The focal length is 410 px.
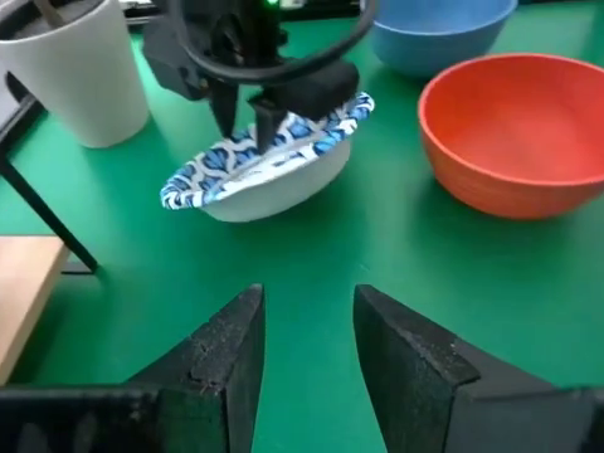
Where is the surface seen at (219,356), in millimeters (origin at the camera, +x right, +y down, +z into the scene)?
(-14, 21, 66)

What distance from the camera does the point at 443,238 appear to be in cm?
32.9

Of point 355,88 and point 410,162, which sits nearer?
point 355,88

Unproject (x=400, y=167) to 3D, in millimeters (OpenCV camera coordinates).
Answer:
(90, -54, 383)

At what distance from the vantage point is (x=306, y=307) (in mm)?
301

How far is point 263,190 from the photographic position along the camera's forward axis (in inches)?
11.37

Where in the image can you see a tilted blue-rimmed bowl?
(269,164)

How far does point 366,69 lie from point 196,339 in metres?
0.472

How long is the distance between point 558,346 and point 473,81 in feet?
0.719

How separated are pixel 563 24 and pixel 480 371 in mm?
586

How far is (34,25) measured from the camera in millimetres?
396

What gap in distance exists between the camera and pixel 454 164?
286 millimetres

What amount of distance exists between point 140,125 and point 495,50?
42.1 cm

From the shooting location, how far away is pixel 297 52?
538mm

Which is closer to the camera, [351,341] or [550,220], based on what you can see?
[351,341]

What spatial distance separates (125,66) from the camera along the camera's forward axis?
0.407m

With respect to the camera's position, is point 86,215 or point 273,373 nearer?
point 273,373

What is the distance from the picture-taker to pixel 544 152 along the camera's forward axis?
355 millimetres
